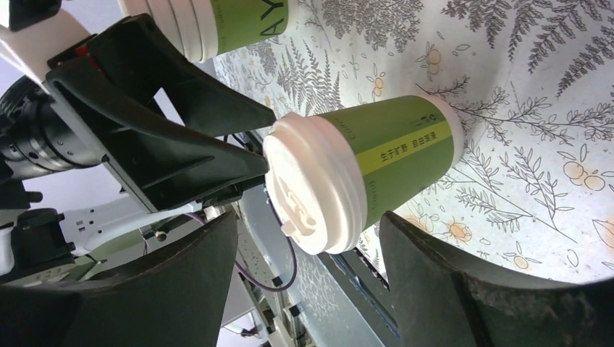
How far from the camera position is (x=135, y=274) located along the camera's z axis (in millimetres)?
74

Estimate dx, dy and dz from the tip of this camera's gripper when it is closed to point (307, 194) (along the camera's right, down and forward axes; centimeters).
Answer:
(-0.1, -0.9, 1.9)

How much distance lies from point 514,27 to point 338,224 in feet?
0.452

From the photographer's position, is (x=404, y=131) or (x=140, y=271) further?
(x=404, y=131)

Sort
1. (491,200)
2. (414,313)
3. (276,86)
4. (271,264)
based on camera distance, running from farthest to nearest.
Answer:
(271,264) → (276,86) → (491,200) → (414,313)

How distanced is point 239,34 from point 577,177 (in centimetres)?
28.8

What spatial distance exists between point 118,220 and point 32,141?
1.015 feet

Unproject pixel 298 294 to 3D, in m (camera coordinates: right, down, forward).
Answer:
(-0.030, 0.307, 0.816)

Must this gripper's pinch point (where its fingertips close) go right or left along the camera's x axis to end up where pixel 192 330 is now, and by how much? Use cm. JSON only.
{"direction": "left", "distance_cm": 3.4}

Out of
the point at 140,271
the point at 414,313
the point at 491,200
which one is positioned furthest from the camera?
the point at 491,200

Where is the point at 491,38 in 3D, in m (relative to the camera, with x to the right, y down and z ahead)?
(0.101, -0.077, 0.173)

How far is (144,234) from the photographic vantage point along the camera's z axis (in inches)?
35.53

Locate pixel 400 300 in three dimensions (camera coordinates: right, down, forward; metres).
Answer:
(0.033, 0.045, 0.114)

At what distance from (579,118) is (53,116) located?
0.297m

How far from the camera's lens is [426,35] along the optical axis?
8.21 inches

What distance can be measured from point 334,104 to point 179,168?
19.2 cm

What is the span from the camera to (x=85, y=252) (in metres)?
0.462

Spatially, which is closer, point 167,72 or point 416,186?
point 416,186

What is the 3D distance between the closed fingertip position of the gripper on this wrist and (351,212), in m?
0.026

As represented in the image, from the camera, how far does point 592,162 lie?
153 mm

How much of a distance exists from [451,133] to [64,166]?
0.874 feet

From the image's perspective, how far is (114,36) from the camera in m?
0.200

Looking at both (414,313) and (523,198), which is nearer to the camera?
(414,313)

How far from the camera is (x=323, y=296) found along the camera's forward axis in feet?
2.051

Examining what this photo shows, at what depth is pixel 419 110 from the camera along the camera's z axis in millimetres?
202

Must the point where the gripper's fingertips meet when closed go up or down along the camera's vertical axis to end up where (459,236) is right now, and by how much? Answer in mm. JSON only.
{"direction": "down", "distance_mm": 29}

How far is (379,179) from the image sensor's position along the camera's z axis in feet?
0.565
